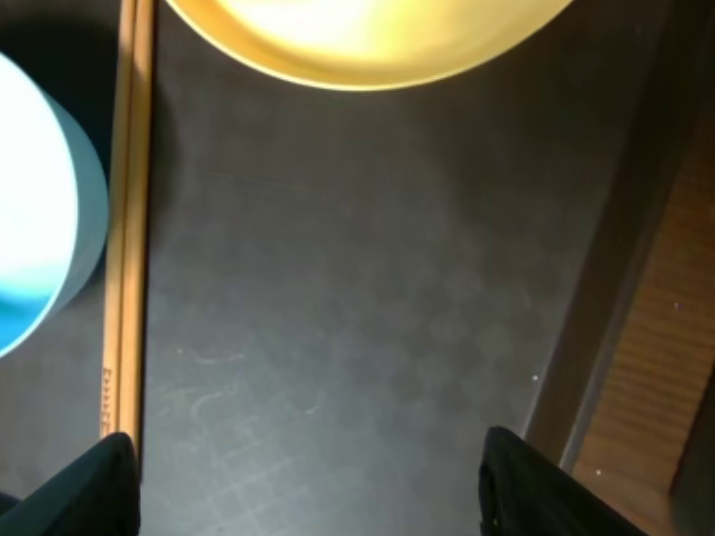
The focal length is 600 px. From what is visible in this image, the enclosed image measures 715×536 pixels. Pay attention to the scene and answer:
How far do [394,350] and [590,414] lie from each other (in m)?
0.075

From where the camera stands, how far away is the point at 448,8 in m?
0.219

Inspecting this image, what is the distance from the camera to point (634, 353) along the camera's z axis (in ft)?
0.748

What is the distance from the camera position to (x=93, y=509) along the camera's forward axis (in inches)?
2.88

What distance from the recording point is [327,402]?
238mm

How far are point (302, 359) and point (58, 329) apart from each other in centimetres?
10.5

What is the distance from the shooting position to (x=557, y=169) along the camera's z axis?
0.736ft

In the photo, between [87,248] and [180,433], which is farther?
[180,433]

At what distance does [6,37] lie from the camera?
235 mm

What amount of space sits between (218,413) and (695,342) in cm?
18.1

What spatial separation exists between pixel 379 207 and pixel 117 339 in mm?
119

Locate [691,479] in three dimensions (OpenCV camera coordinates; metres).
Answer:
(0.117, 0.075, 0.223)

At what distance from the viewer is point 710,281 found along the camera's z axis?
224 millimetres

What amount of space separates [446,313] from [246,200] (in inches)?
3.48

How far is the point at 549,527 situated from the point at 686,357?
182 mm

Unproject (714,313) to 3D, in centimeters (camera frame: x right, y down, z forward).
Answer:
(12.6, 1.6, 22.5)

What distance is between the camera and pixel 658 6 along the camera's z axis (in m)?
0.218

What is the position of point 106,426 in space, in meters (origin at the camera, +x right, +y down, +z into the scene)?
(-0.105, 0.066, 0.241)

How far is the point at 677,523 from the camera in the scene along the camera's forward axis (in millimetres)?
228

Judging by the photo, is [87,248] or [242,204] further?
[242,204]
